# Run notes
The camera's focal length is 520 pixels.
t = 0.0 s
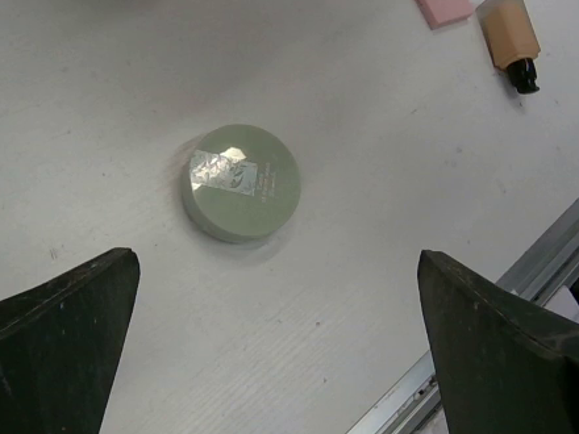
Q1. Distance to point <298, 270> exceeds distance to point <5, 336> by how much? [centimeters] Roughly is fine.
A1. 28

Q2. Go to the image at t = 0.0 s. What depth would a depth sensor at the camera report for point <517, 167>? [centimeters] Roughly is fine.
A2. 47

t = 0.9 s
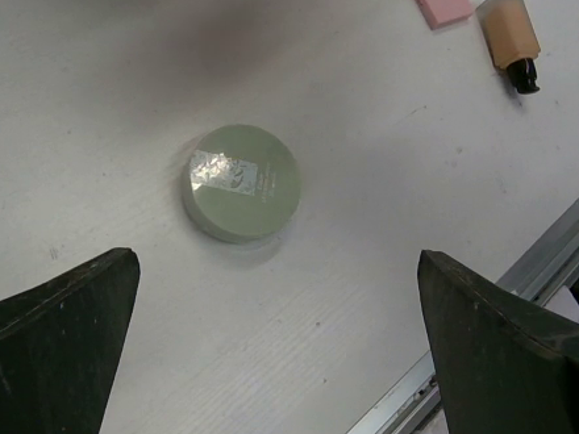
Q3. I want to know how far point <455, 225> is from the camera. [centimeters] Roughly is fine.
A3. 43

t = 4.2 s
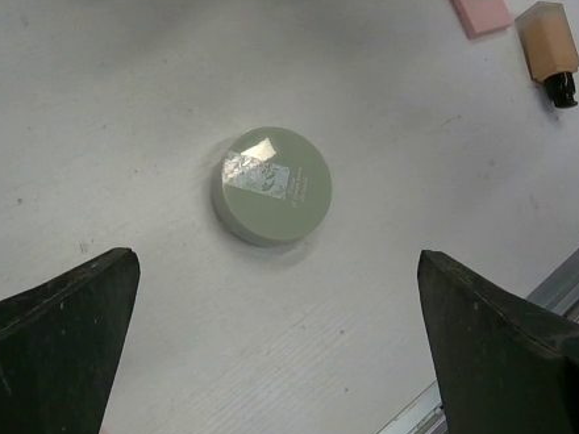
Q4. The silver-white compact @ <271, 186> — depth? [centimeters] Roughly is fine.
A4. 33

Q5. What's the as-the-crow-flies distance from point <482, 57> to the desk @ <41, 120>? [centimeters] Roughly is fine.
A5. 37

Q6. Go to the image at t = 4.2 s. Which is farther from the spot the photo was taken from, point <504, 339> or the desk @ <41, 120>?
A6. desk @ <41, 120>

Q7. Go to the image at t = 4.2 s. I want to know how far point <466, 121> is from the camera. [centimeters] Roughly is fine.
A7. 44

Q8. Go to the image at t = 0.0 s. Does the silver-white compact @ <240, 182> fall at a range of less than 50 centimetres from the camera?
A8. yes

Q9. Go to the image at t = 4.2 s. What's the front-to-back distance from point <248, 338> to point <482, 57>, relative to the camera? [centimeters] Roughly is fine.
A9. 13

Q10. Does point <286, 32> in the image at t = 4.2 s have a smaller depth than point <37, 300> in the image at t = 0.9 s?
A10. no

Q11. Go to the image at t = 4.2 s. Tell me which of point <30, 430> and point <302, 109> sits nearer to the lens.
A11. point <30, 430>

